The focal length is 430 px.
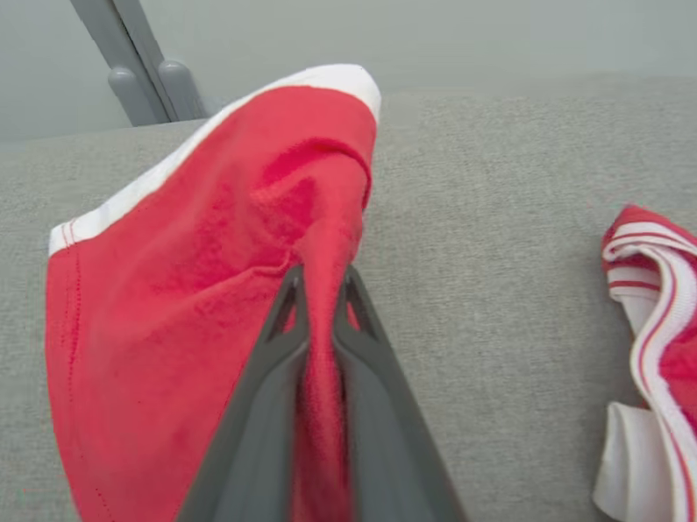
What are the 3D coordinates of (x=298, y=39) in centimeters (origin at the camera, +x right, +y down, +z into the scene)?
(-6.4, -28.1, 53.3)

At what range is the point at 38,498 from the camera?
0.17 metres

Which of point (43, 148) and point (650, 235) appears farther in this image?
point (43, 148)

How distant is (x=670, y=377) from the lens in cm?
18.0

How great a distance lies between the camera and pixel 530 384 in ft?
0.66

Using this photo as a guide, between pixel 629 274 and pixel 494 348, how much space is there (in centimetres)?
7.0

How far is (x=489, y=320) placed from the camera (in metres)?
0.22

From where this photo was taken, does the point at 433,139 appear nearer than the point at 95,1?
Yes

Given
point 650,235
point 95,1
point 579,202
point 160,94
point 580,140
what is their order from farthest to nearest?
point 160,94 > point 95,1 > point 580,140 > point 579,202 > point 650,235

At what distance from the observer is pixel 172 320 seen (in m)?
0.14

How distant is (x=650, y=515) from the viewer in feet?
0.51

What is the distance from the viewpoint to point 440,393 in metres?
0.20

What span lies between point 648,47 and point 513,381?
2.045 feet

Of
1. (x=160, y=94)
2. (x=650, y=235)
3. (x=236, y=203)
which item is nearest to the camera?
(x=236, y=203)

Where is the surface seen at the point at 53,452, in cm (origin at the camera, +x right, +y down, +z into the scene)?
(-13.1, 8.6, 18.1)

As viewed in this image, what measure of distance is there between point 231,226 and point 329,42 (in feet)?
1.61

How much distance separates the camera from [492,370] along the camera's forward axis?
0.20 m

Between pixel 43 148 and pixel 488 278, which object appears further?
pixel 43 148

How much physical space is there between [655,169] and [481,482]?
8.38 inches

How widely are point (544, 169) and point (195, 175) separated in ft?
0.69

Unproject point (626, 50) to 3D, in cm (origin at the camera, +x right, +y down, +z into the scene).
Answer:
(37.6, -28.6, 60.3)

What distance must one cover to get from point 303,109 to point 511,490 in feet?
0.55

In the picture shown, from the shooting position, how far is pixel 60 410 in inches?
6.92
